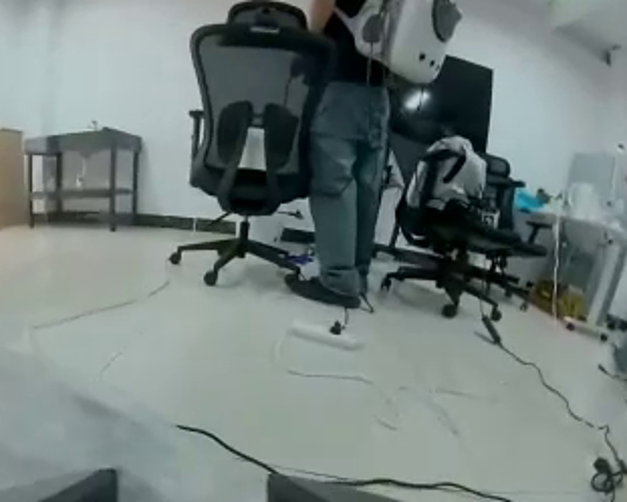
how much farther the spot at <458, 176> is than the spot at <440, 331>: 0.32 m
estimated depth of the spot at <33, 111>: 2.31 m
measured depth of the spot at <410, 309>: 1.50 m
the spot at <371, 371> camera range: 0.81 m
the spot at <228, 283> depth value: 1.33 m
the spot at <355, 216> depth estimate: 1.34 m
